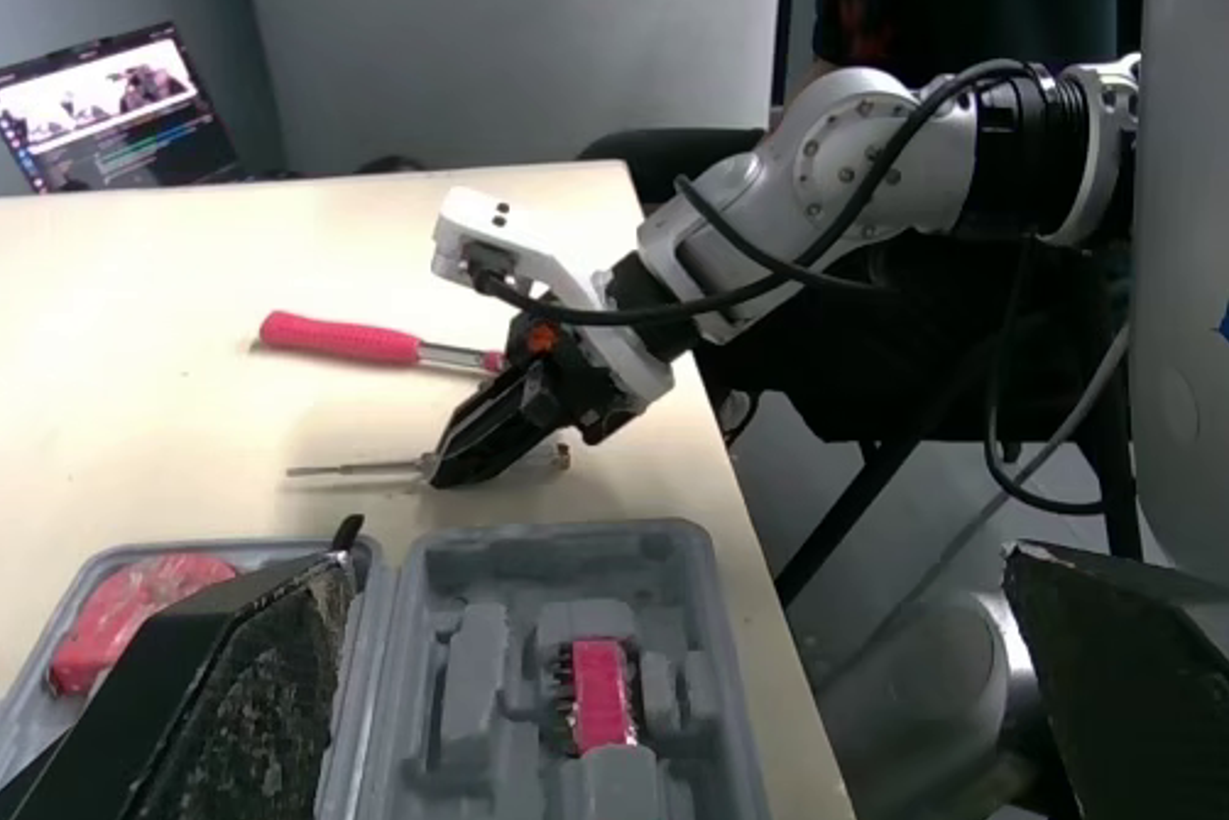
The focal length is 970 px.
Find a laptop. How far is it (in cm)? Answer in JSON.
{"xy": [101, 116], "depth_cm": 90.6}
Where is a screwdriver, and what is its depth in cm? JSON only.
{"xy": [285, 331], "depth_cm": 52.7}
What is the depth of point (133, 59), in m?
0.916
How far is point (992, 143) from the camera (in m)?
0.337
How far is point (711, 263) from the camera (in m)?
0.368
